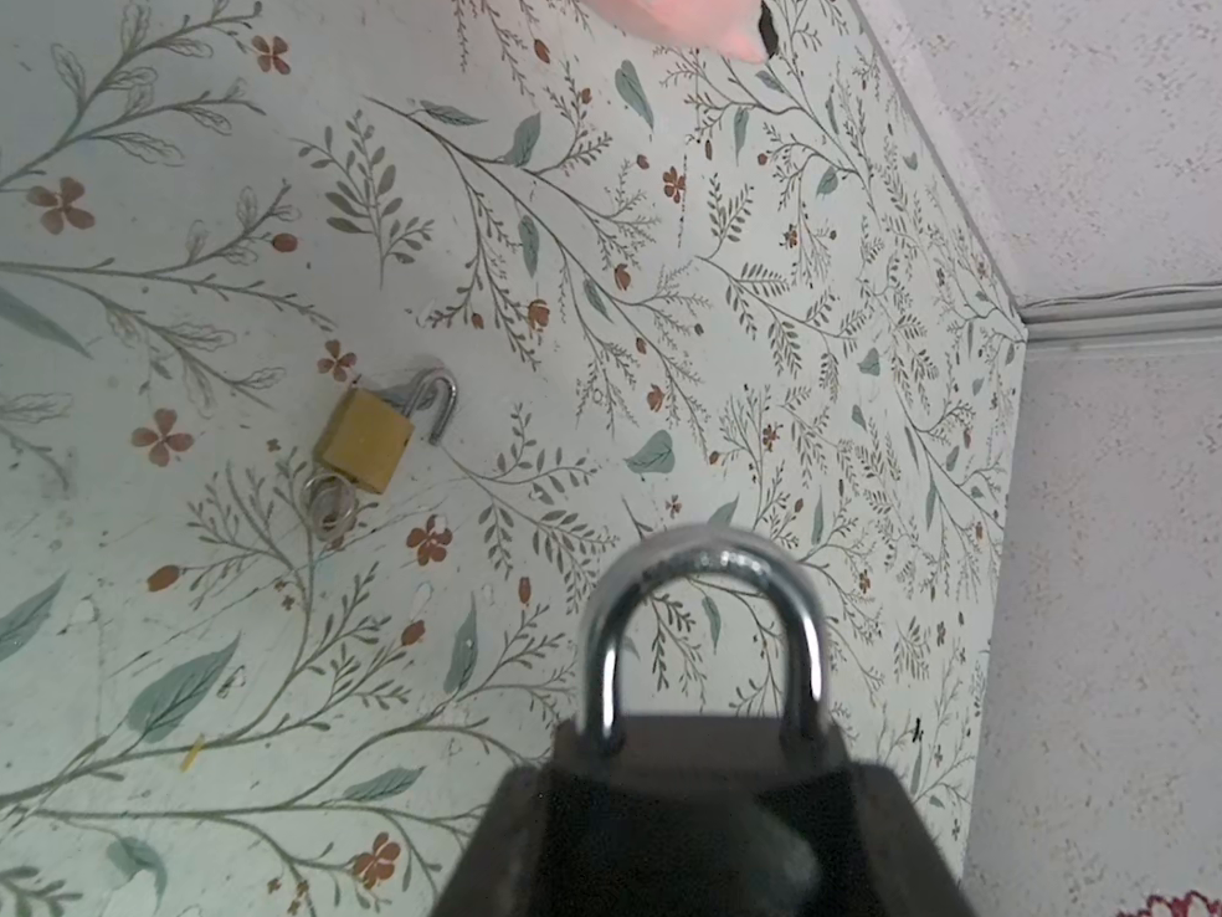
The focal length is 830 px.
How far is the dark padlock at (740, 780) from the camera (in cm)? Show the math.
True span ≈ 3.1 cm
Endpoints: (552, 780), (847, 780)
Apparent span = 847 - 552 = 295 px
Distance from the camera = focal length * true span / apparent span = 830 * 3.1 / 295 = 8.7 cm
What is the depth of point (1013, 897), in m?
0.647
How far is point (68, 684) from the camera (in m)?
0.214
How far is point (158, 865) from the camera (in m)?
0.226
